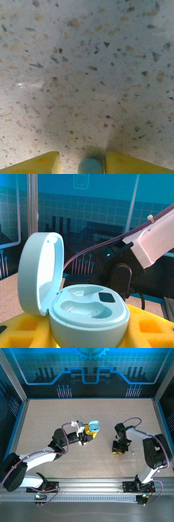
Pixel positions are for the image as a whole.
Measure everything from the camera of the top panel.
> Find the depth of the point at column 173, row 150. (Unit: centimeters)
8.3 centimeters.
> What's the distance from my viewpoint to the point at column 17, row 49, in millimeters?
68 millimeters.
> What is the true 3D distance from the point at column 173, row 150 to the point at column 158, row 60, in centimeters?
4.7 centimeters.
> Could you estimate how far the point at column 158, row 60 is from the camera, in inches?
2.5 inches.
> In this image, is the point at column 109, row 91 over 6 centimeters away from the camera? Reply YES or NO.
YES.
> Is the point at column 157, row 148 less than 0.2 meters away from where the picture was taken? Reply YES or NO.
YES.
